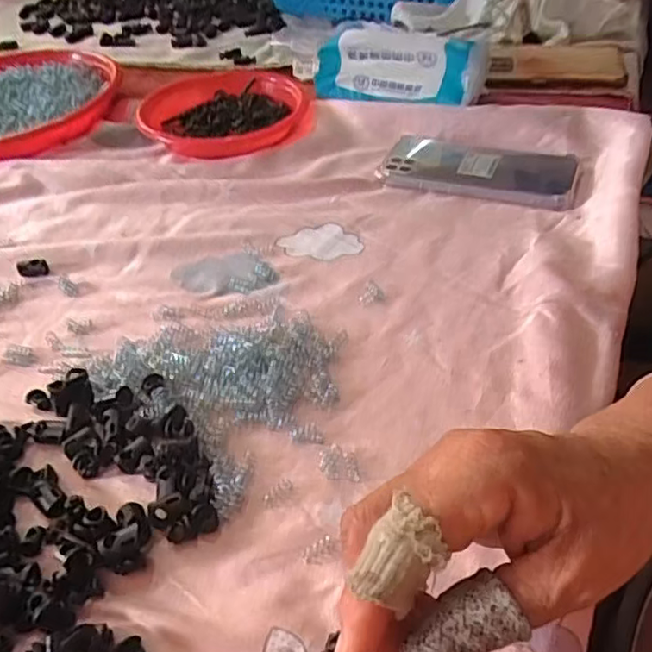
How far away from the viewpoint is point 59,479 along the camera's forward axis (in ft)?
1.11

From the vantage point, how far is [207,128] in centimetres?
66.3

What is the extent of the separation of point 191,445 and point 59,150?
43.2 cm

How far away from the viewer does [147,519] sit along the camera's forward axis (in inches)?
12.08

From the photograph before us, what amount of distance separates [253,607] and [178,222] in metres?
0.35

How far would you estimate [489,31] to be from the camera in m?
0.77

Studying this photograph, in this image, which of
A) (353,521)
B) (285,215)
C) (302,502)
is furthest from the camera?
(285,215)

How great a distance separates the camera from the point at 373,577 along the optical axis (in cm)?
18.0

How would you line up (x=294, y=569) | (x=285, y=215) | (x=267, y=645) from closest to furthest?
(x=267, y=645) < (x=294, y=569) < (x=285, y=215)

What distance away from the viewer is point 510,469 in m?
0.19

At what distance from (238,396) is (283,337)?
0.06 m

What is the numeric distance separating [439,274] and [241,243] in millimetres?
157

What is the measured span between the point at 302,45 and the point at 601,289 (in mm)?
557

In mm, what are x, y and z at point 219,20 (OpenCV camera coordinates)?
(-147, -428, 964)

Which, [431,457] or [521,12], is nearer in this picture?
[431,457]

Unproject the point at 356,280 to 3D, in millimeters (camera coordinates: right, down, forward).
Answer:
(23, -29, 443)

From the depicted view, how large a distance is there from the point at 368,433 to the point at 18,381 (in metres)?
0.23

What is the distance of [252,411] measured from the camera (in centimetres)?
35.3

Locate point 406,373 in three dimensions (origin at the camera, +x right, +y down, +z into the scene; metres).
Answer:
(0.049, 0.031, 0.370)

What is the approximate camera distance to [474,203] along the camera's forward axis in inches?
20.45

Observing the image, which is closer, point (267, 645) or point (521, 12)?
point (267, 645)

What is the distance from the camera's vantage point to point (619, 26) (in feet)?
2.59

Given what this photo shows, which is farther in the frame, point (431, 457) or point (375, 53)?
point (375, 53)
